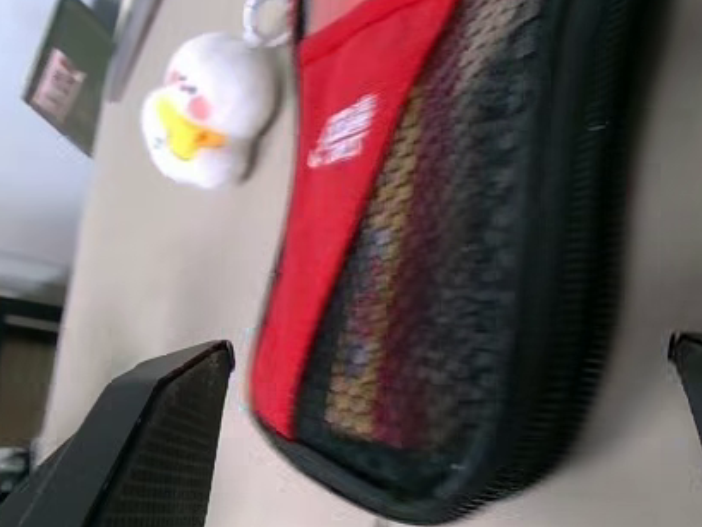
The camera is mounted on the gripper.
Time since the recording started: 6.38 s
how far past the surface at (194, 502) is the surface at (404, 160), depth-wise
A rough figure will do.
3 inches
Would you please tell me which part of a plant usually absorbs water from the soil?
The roots usually absorb water from the soil.
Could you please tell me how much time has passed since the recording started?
6.38 seconds have passed since the recording started.
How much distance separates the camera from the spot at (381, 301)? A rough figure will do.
6 inches
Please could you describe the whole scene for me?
A red and black zipped pouch with a mesh panel lies on a light-coloured tabletop, with colourful contents showing through the mesh. Beside it is a small white plush toy with a yellow-orange beak and pink cheeks. Dark gripper fingers are visible at the left and right edges, and the image is somewhat blurry.
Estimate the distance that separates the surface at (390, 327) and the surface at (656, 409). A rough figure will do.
2 inches
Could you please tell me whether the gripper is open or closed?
The gripper is open, with its two fingers apart at the left and right edges.
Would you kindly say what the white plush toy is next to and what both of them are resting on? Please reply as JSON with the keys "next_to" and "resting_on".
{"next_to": "red and black mesh pouch", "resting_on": "light-coloured tabletop"}
